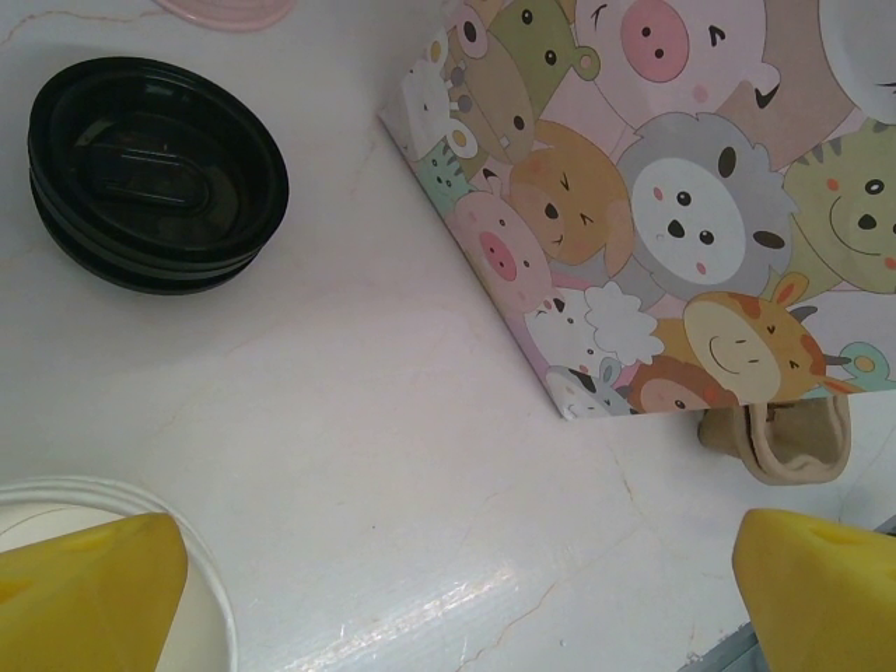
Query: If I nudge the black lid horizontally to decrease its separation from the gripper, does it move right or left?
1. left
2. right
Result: 2.
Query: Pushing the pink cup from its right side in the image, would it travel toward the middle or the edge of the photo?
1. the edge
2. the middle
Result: 1.
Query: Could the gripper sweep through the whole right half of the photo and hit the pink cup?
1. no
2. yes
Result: 1.
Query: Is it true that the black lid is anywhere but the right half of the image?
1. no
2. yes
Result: 2.
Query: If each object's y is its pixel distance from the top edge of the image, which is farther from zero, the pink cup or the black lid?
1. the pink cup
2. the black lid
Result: 2.
